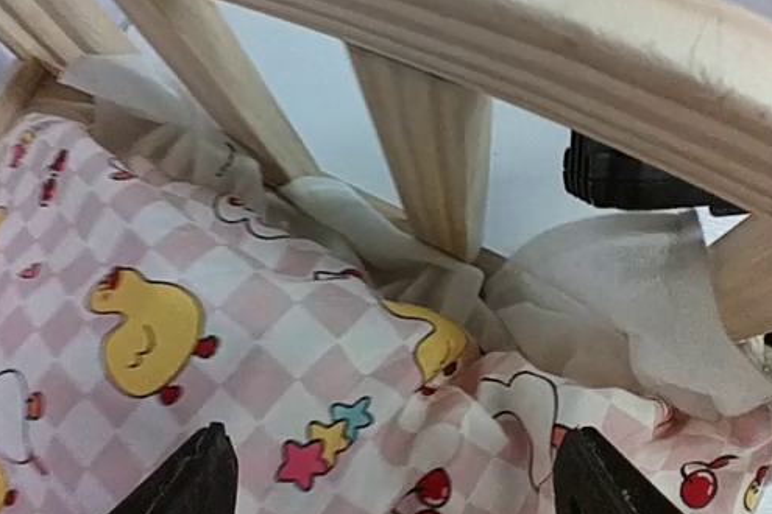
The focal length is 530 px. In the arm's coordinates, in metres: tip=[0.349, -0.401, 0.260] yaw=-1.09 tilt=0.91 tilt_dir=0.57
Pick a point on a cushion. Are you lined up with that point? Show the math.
Cushion: pixel (392, 447)
Spot straight below the gripper: (419, 452)
Gap right in the picture ≈ -0.008 m
Gap up in the picture ≈ 0.001 m
Picture right, in the arm's axes = (cos(yaw), sin(yaw)) = (cos(-1.09), sin(-1.09)) = (0.462, -0.887)
Picture up, in the arm's axes = (-sin(yaw), cos(yaw)) = (0.887, 0.462)
Move = gap right · picture right + gap up · picture up = -0.008 · (0.462, -0.887) + 0.001 · (0.887, 0.462) = (-0.003, 0.008) m
Goal = tip + move = (0.349, -0.401) + (-0.003, 0.008) = (0.346, -0.393) m
Distance to move = √((-0.003)² + 0.008²) = 0.009 m
Lined up (within 0.02 m)? 0.009 < 0.02, so yes
